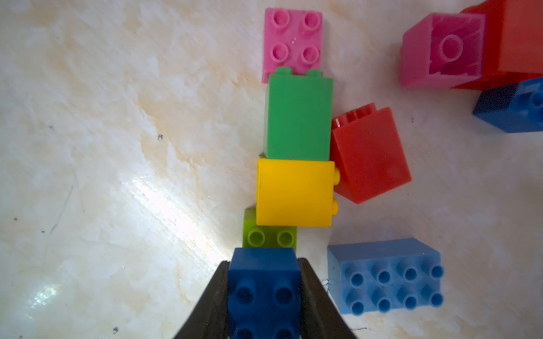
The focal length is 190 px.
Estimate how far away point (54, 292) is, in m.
0.124
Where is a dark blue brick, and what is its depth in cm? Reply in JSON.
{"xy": [265, 287], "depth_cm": 7.9}
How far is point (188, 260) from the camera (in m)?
0.127
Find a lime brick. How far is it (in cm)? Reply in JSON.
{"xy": [269, 236], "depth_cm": 10.5}
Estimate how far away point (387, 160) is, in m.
0.098
